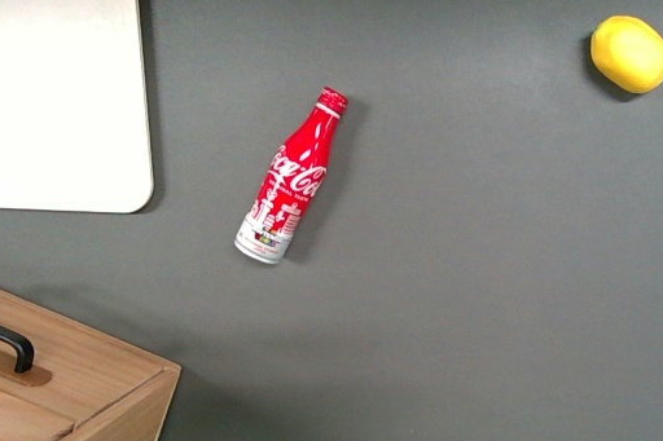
> The yellow lemon is how far from the camera, in centimeters?
Around 46.0cm
> How long is the coke bottle at its longest point, in centimeters?
Around 18.5cm
> How far are the wooden two-drawer cabinet located at (62, 424) and the beige tray located at (62, 101) from each other, in centimeters?
Around 34.9cm
> Is the coke bottle small enough across to fit a 7cm opening? Write 1 for yes and 0 for no.
1
